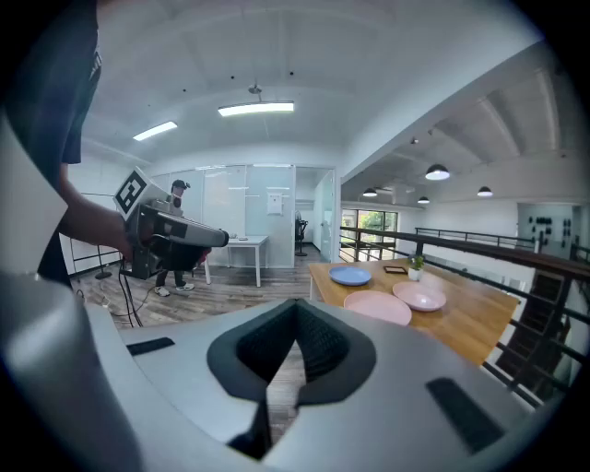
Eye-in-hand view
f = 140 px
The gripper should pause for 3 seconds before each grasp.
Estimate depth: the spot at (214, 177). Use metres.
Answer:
2.84
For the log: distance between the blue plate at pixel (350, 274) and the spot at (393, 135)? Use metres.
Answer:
1.71
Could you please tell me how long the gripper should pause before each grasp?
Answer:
The gripper should pause for 3 seconds before each grasp.
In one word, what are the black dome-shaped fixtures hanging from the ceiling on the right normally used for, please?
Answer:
Lighting
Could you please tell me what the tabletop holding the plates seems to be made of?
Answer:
Light brown wood
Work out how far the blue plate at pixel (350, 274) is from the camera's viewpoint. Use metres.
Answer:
0.82
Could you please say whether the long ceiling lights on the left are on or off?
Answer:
They are on
